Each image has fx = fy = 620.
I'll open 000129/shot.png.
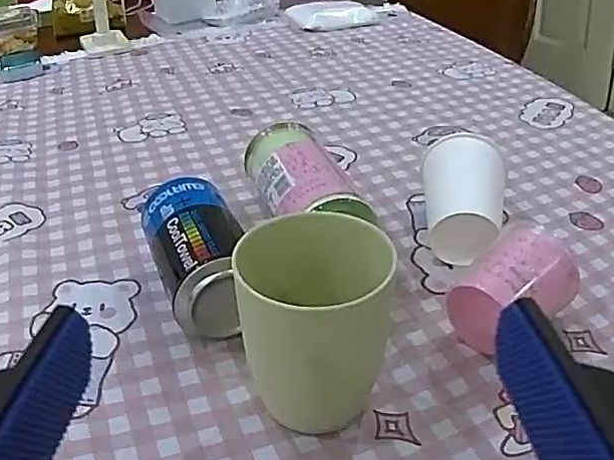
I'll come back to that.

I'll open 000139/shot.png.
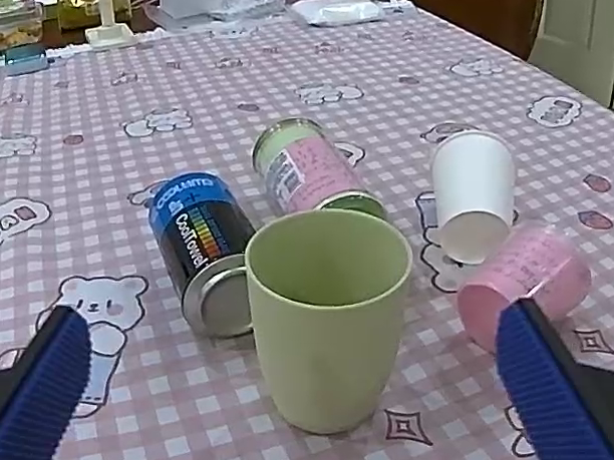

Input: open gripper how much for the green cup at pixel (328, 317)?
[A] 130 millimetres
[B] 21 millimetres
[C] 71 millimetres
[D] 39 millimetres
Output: C
